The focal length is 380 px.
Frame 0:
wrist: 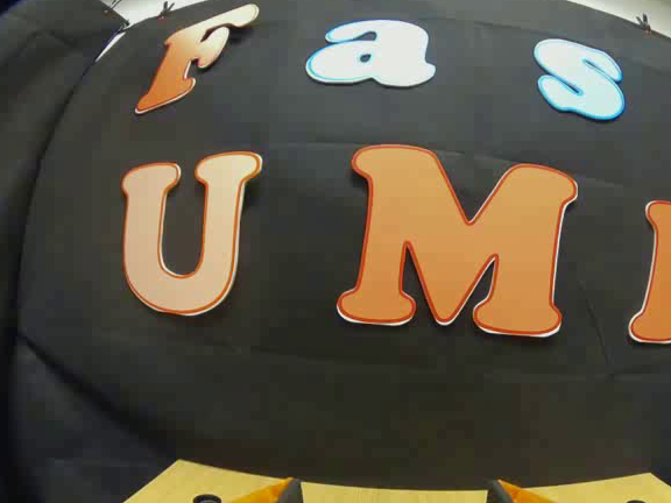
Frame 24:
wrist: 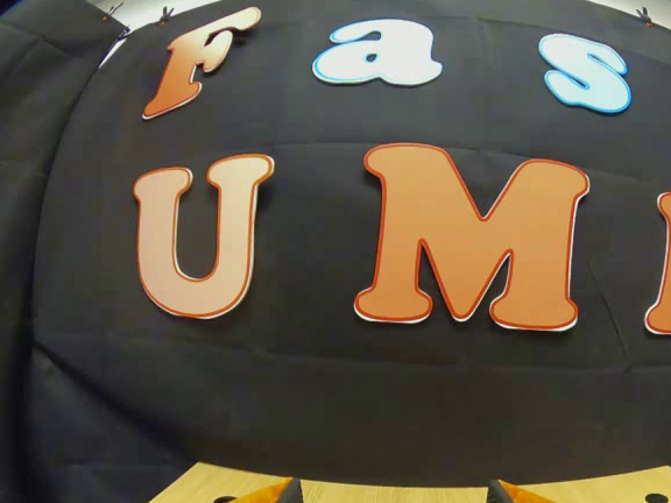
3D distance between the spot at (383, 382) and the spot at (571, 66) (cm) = 74
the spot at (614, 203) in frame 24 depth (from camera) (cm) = 47
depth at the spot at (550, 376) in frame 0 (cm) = 50
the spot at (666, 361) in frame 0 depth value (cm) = 44
